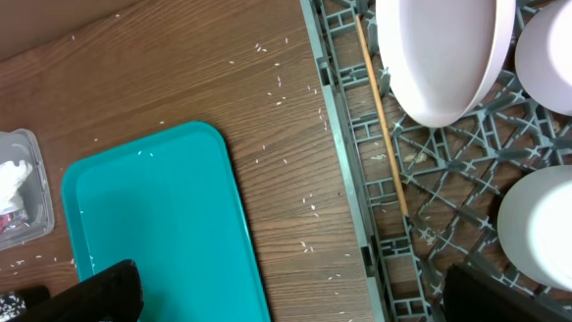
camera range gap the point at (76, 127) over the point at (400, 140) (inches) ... 6.1
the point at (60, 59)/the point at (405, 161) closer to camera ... point at (405, 161)
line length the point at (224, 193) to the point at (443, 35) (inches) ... 12.9
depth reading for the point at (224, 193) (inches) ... 17.8
